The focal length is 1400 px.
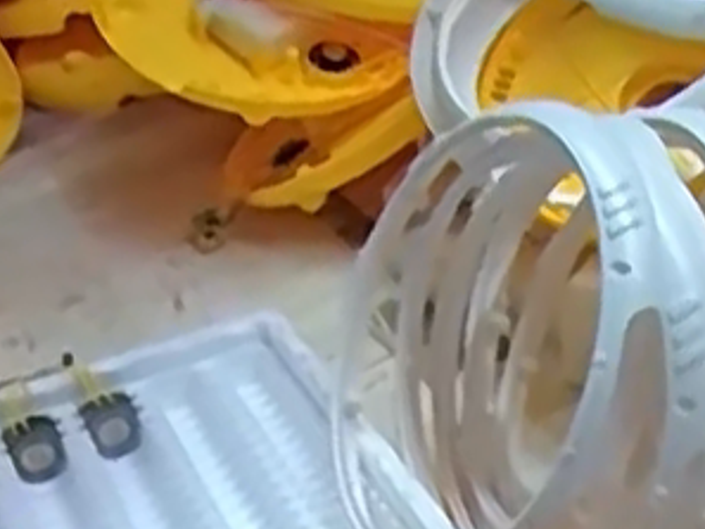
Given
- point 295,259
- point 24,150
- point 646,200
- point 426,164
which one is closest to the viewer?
point 646,200

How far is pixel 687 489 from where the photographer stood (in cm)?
44.1

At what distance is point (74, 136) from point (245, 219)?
15.4 cm

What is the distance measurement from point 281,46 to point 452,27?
0.370ft

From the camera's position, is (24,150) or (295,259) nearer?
(295,259)

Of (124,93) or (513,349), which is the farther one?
(124,93)

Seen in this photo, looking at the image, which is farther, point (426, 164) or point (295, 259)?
point (295, 259)

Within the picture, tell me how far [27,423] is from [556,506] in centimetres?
28.4

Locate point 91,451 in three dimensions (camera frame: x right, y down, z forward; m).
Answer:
(-0.113, 0.082, 0.635)

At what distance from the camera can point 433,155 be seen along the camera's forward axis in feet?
1.84

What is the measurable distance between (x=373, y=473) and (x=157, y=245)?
1.001ft

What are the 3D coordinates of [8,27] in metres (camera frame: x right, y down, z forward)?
(-0.223, -0.155, 0.967)

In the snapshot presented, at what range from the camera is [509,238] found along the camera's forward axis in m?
0.61

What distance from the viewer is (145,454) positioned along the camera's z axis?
0.64 metres

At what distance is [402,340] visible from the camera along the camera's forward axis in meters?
0.59

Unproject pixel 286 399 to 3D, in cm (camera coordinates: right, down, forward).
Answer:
(-3.1, 6.4, 67.7)

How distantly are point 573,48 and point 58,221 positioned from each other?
0.31m

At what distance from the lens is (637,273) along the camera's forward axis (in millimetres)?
440

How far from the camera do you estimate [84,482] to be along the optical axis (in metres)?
0.63

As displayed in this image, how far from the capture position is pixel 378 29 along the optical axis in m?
0.80

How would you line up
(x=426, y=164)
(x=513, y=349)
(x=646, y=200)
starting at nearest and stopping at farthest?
(x=646, y=200), (x=426, y=164), (x=513, y=349)

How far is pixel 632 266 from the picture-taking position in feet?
1.44

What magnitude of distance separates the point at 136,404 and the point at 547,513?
0.26 meters
